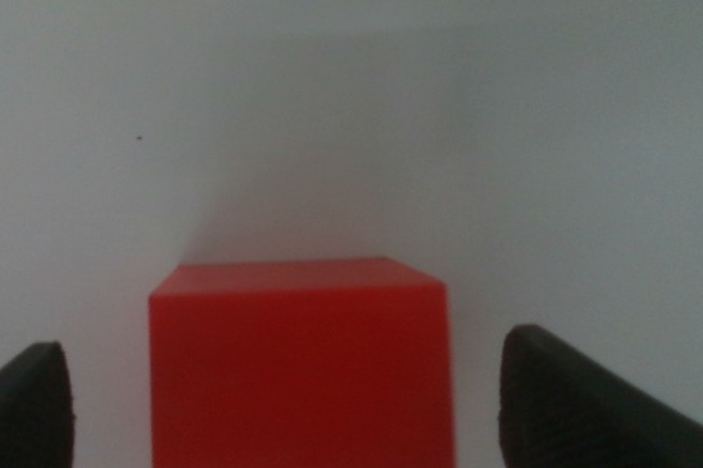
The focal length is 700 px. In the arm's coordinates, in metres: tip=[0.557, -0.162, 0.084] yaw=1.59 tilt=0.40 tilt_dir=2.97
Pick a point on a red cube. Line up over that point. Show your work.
Red cube: at (301, 370)
Where the gripper would land: (278, 356)
Gap right in the picture ≈ 0.005 m
Gap up in the picture ≈ -0.003 m
Picture right, in the arm's axes = (cos(yaw), sin(yaw)) = (cos(1.59), sin(1.59)) = (-0.019, 1.000)
Picture up, in the arm's axes = (-sin(yaw), cos(yaw)) = (-1.000, -0.019)
Move = gap right × picture right + gap up × picture up = 0.005 × (-0.019, 1.000) + (-0.003) × (-1.000, -0.019) = (0.003, 0.005) m
New position = tip + move = (0.557, -0.162) + (0.003, 0.005) = (0.560, -0.157) m
Length of the move = √(0.003² + 0.005²) = 0.006 m
Lined up already (within 0.02 m)? 0.006 < 0.02, so yes
